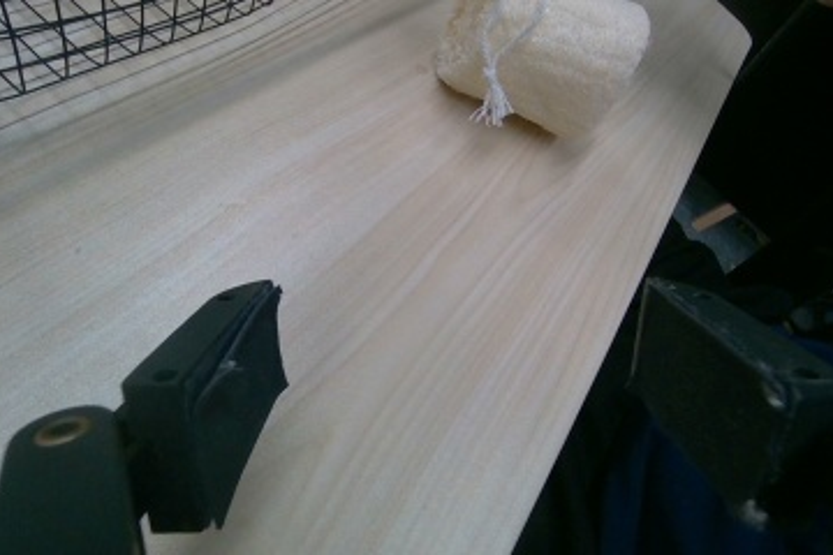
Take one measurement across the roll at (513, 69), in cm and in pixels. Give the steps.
Physical size ≈ 9.0 cm
Endpoints: (436, 69), (635, 69)
Size in the image = 635 - 436 = 199 px
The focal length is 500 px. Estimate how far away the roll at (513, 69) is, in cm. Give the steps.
Distance = focal length · physical size / size in the image = 500 · 9.0 / 199 = 22.6 cm
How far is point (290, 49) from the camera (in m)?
0.22
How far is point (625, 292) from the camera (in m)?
0.24
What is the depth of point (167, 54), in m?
0.19
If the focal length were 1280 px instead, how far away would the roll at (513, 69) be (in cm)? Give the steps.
Distance = focal length · physical size / size in the image = 1280 · 9.0 / 199 = 57.9 cm
